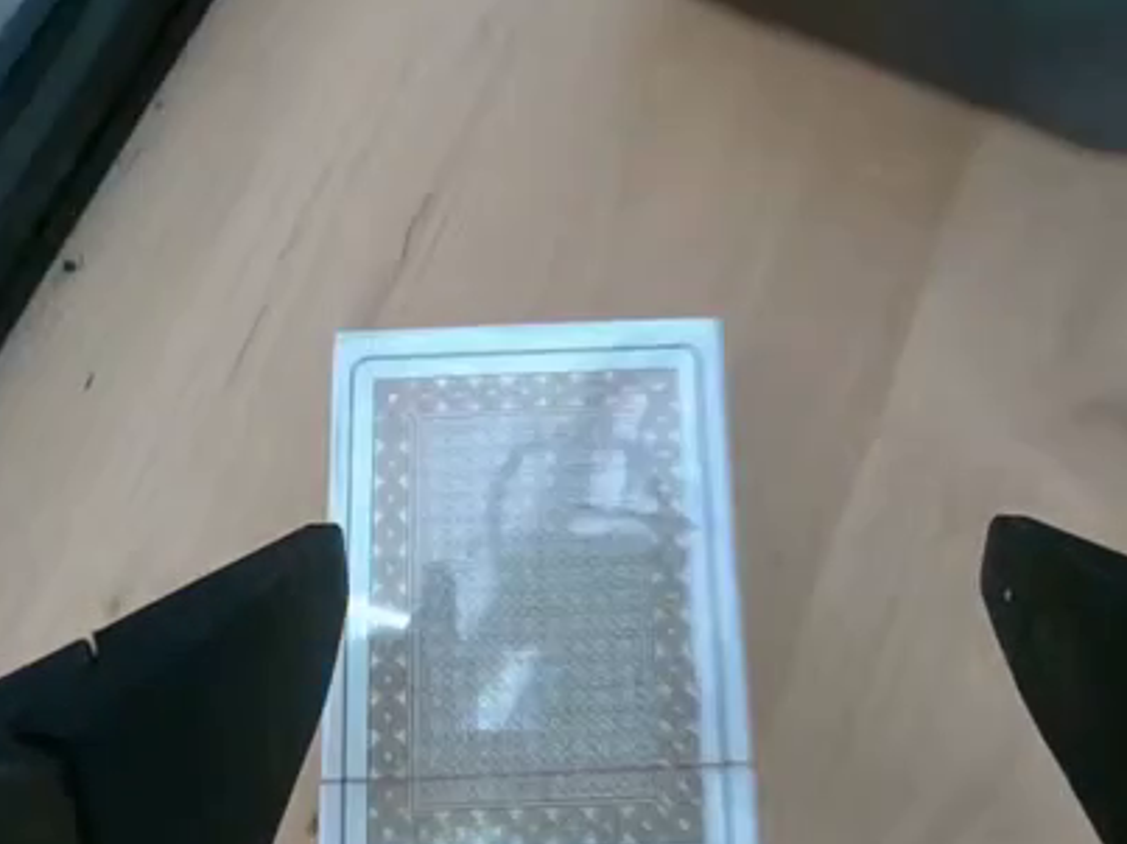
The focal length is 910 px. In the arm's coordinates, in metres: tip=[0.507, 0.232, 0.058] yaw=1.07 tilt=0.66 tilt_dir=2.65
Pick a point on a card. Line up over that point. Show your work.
Card: pixel (532, 591)
Going straight down, the gripper lands at: (643, 579)
Offset right in the picture ≈ -0.017 m
Offset up in the picture ≈ -0.002 m
Picture right, in the arm's axes = (cos(yaw), sin(yaw)) = (cos(1.07), sin(1.07)) = (0.480, 0.877)
Picture up, in the arm's axes = (-sin(yaw), cos(yaw)) = (-0.877, 0.480)
Move = offset right × picture right + offset up × picture up = -0.017 × (0.480, 0.877) + (-0.002) × (-0.877, 0.480) = (-0.006, -0.016) m
New position = tip + move = (0.507, 0.232) + (-0.006, -0.016) = (0.501, 0.216) m
Distance to move = √((-0.006)² + (-0.016)²) = 0.017 m
Already lined up (within 0.02 m)? 0.017 < 0.02, so yes
